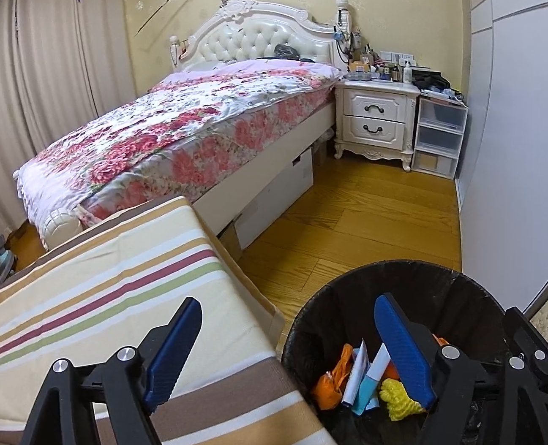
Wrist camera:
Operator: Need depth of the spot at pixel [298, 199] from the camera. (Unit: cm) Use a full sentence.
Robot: From the viewpoint of this photo, the spot at pixel [298, 199] is 141.5 cm away.
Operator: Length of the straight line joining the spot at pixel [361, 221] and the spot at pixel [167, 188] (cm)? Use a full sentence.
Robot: The segment joining the spot at pixel [361, 221] and the spot at pixel [167, 188] has a length of 91.3 cm.
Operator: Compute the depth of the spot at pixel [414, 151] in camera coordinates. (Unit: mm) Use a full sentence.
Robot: The spot at pixel [414, 151] appears at a camera distance of 1457 mm.
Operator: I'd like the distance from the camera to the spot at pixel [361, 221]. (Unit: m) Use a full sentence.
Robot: The estimated depth of the spot at pixel [361, 221] from the camera is 1.215 m.
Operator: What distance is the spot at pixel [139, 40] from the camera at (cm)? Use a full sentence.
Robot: The depth of the spot at pixel [139, 40] is 223.5 cm.
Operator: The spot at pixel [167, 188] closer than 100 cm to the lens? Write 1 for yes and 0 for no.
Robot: 1
